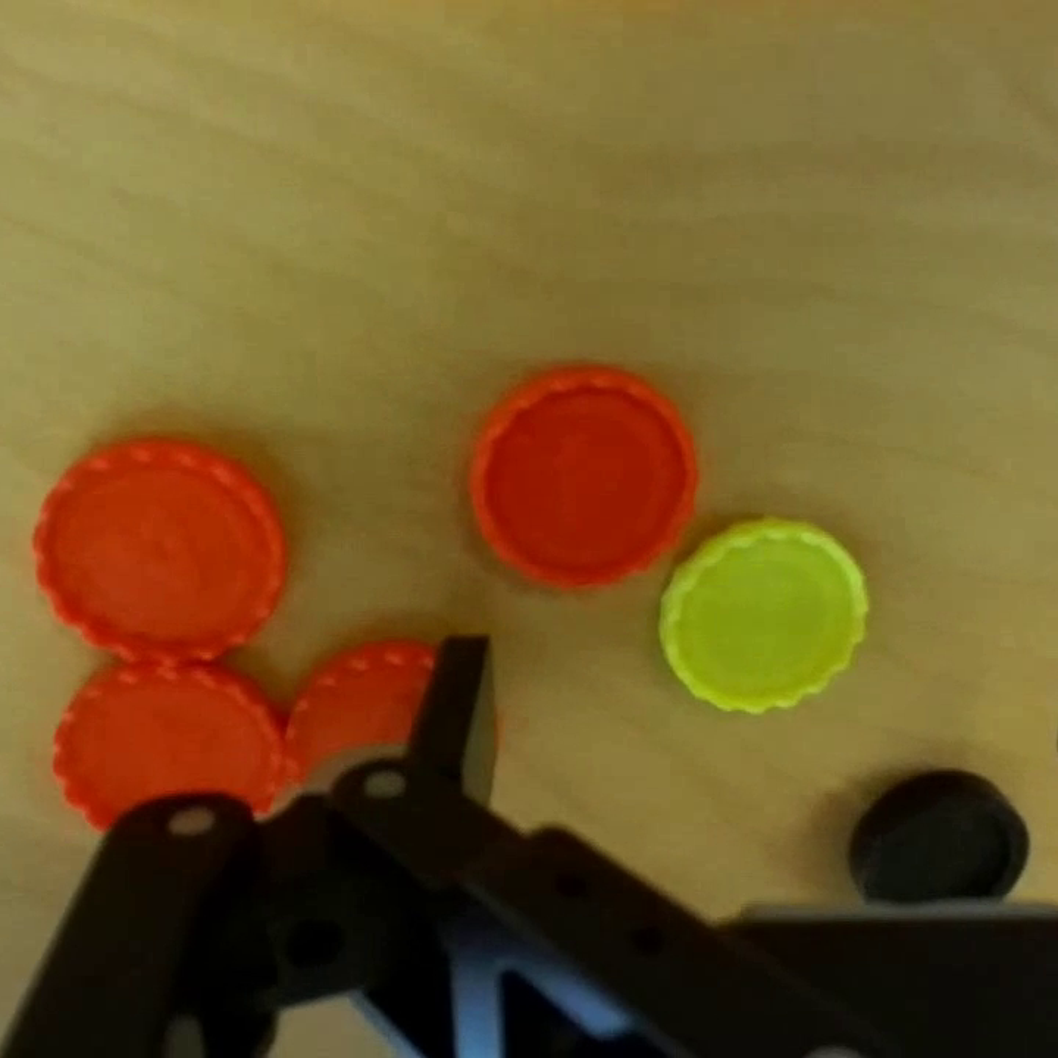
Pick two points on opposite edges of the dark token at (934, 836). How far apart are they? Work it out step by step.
True size ≈ 3.1 cm
Endpoints: (851, 836), (1027, 836)
Apparent size = 1027 - 851 = 176 px
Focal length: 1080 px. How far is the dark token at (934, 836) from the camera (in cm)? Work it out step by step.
Depth = focal length × true size / apparent size = 1080 × 3.1 / 176 = 19.0 cm
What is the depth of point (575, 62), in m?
0.131
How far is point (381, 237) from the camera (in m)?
0.136
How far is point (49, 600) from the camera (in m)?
0.148
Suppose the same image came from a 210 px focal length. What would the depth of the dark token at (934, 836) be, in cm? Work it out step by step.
Depth = focal length × true size / apparent size = 210 × 3.1 / 176 = 3.7 cm
